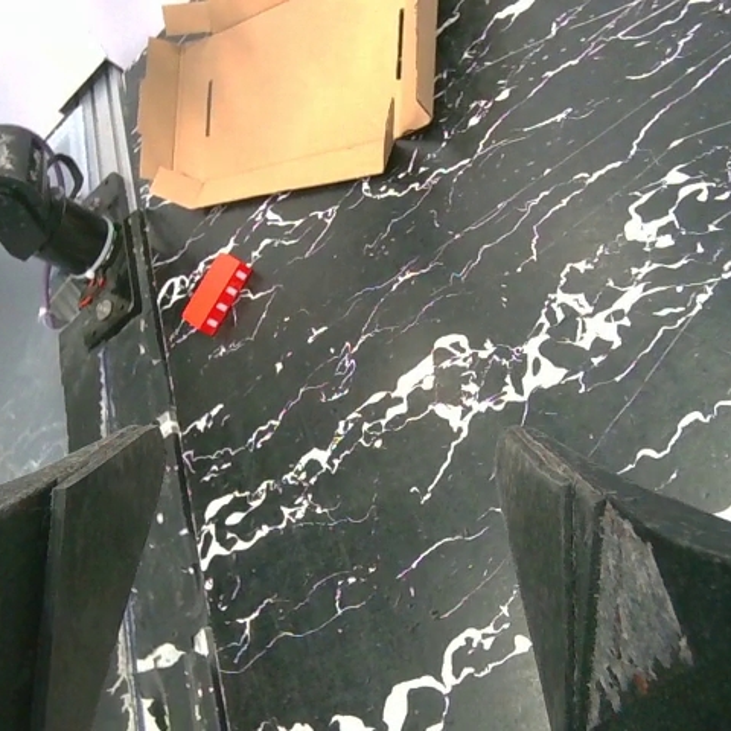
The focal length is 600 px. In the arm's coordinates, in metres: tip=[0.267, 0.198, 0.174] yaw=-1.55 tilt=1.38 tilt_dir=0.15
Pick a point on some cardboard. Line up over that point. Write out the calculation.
Cardboard: at (297, 92)
Going straight down, the gripper lands at: (528, 536)
Gap right in the picture ≈ -0.122 m
Gap up in the picture ≈ 0.343 m
Picture right, in the arm's axes = (cos(yaw), sin(yaw)) = (cos(-1.55), sin(-1.55)) = (0.021, -1.000)
Picture up, in the arm's axes = (-sin(yaw), cos(yaw)) = (1.000, 0.021)
Move = gap right × picture right + gap up × picture up = -0.122 × (0.021, -1.000) + 0.343 × (1.000, 0.021) = (0.340, 0.129) m
New position = tip + move = (0.267, 0.198) + (0.340, 0.129) = (0.607, 0.327) m
Length of the move = √(0.340² + 0.129²) = 0.364 m
Lined up to begin with (within 0.02 m)? 0.364 ≥ 0.02, so no
